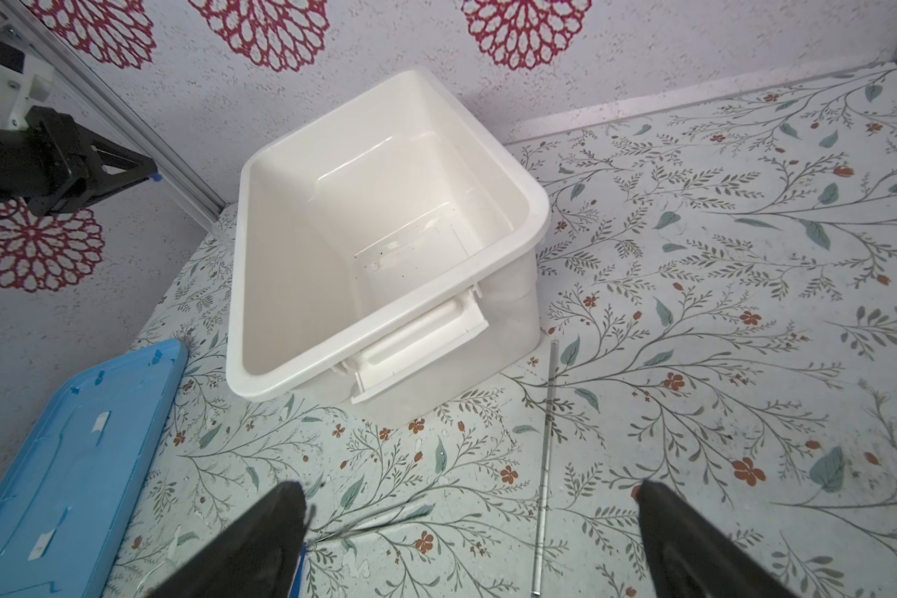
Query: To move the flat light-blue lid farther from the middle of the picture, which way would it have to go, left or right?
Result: left
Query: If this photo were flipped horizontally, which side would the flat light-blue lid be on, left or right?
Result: right
